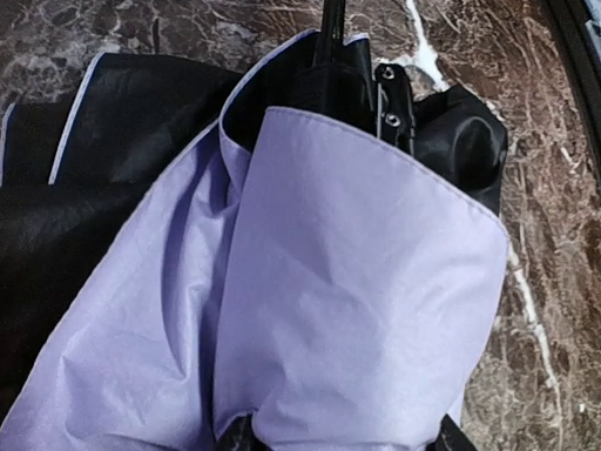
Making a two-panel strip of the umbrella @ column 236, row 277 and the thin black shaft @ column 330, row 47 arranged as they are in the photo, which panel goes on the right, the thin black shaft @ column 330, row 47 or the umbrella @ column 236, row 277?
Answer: the thin black shaft
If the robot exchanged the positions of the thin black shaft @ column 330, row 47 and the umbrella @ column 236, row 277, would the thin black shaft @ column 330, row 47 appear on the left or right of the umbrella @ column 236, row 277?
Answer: left
